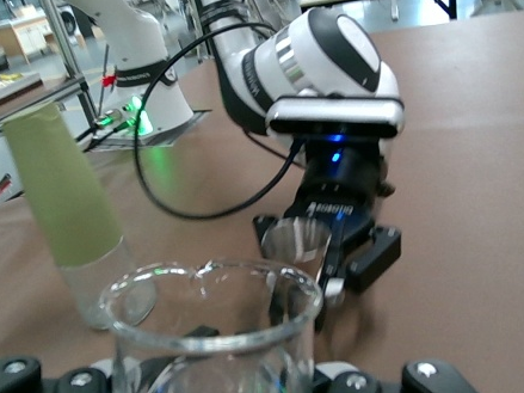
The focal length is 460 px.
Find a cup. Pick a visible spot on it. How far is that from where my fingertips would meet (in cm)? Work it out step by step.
Where the fingertips would meet: at (232, 338), depth ≈ 16.4 cm
Cup: at (214, 368), depth ≈ 10.6 cm
Forward = object depth - fingertip depth = 10.6 - 16.4 = -5.8 cm
Right of the fingertips ≈ 0.0 cm
Down from the fingertips ≈ -1.4 cm
Straight-line distance = √(forward² + right² + down²) = √((-5.8)² + 0.0² + (-1.4)²) = 6.0 cm
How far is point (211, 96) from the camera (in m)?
1.18
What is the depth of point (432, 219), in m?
0.53
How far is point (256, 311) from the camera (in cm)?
14.4
